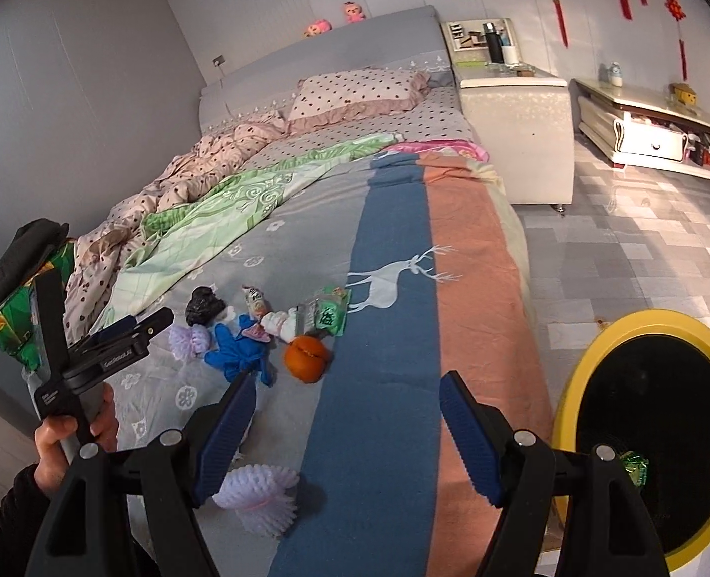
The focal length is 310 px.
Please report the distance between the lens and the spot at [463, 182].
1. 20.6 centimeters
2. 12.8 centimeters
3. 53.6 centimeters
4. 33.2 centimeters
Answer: 3. 53.6 centimeters
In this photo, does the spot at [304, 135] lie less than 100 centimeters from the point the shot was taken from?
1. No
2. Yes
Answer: 1. No
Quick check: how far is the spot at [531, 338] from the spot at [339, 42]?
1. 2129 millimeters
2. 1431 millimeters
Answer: 1. 2129 millimeters
